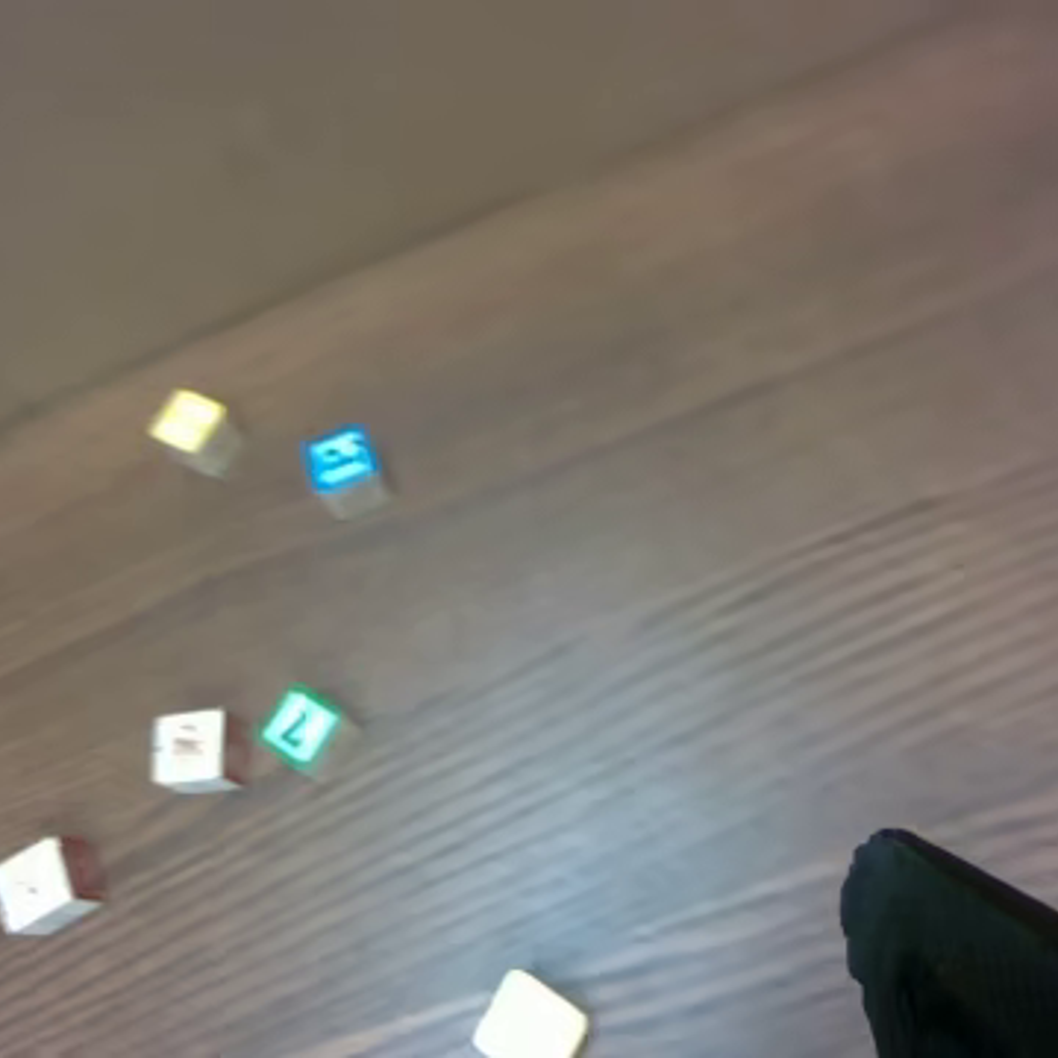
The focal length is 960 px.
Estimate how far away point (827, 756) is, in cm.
37.6
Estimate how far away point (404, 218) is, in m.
0.537
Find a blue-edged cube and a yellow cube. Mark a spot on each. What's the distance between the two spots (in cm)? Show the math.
Blue-edged cube: at (345, 459), depth ≈ 45.7 cm
Yellow cube: at (195, 427), depth ≈ 48.8 cm
Offset in the image plane ≈ 8.0 cm
Depth offset = 48.8 - 45.7 = 3.1 cm
Straight-line distance = √(offset in the image plane² + depth offset²) = √(8.0² + 3.1²) = 8.6 cm
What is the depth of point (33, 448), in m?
0.553
